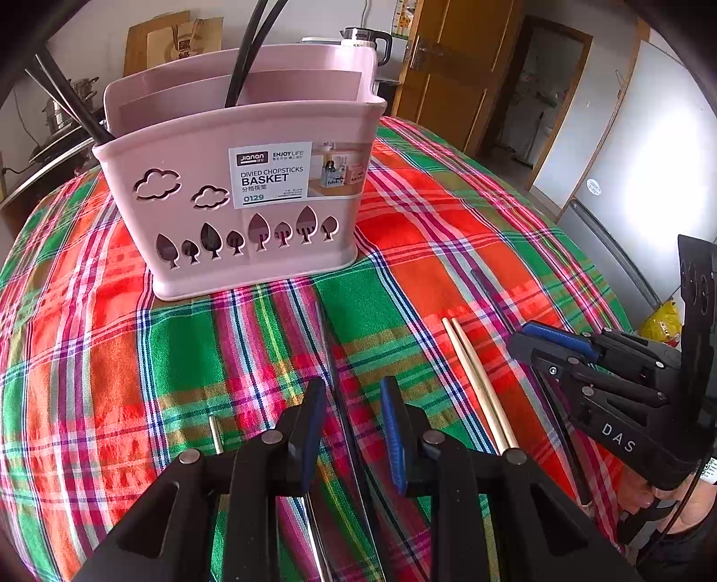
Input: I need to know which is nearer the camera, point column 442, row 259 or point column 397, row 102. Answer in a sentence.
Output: For point column 442, row 259 versus point column 397, row 102, closer to the camera is point column 442, row 259.
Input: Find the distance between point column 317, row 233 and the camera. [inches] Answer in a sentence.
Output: The camera is separated from point column 317, row 233 by 6.3 inches.
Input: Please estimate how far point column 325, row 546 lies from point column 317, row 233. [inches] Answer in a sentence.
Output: distance from point column 325, row 546 to point column 317, row 233 is roughly 6.6 inches
